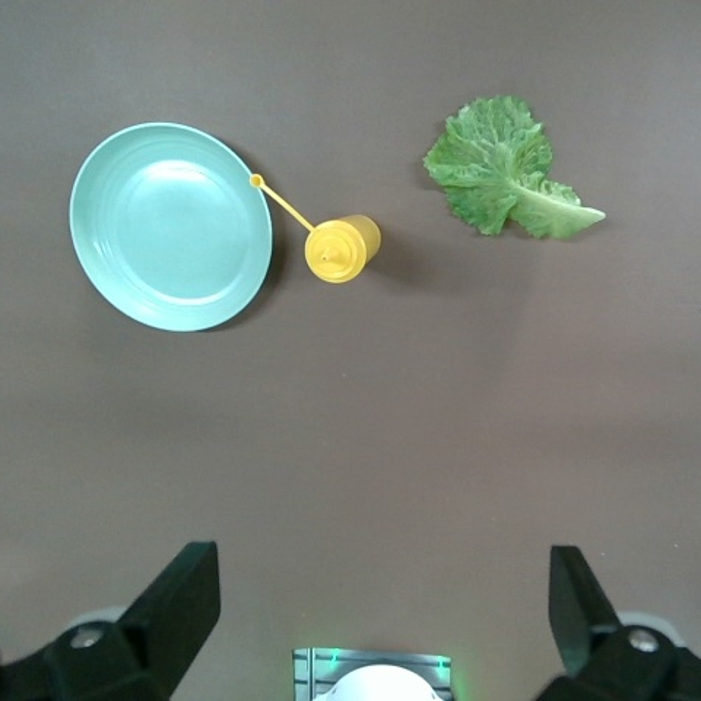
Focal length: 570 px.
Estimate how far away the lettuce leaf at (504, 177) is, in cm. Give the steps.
True span ≈ 14.1 cm
Opposite edges: (459, 111), (544, 235)
Span in the image = √((544 - 459)² + (235 - 111)²) = 150 px
Depth = focal length · true span / span in the image = 570 · 14.1 / 150 = 53.6 cm
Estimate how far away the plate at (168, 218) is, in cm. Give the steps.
True span ≈ 19.7 cm
Opposite edges: (170, 124), (170, 329)
Span in the image = 329 - 124 = 205 px
Depth = focal length · true span / span in the image = 570 · 19.7 / 205 = 54.8 cm
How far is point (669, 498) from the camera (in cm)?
63.4
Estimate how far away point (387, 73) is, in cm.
52.9
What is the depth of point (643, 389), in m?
0.60
